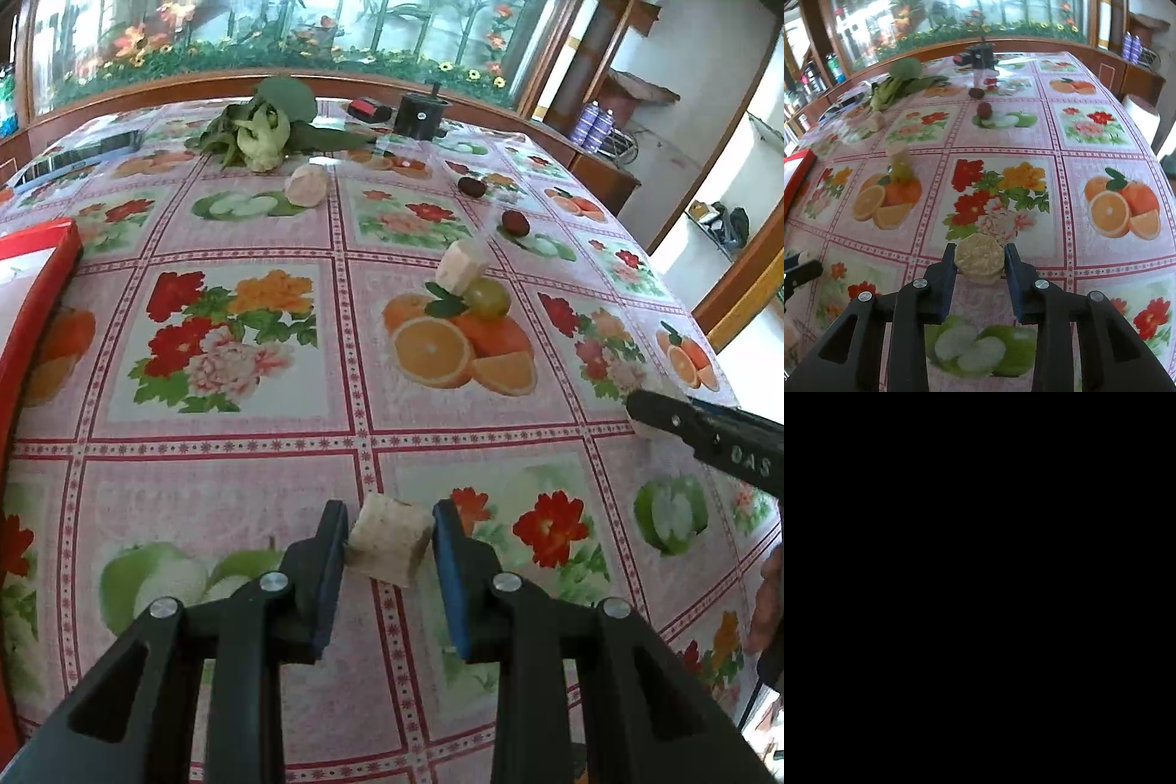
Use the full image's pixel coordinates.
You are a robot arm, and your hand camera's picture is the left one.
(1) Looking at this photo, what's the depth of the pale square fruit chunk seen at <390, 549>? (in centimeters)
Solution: Close to 10.5 cm.
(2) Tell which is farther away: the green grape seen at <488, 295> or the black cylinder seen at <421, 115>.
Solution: The farther one is the black cylinder.
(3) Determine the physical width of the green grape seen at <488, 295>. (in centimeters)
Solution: 2.7 cm
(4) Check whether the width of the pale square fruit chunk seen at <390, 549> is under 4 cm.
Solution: yep
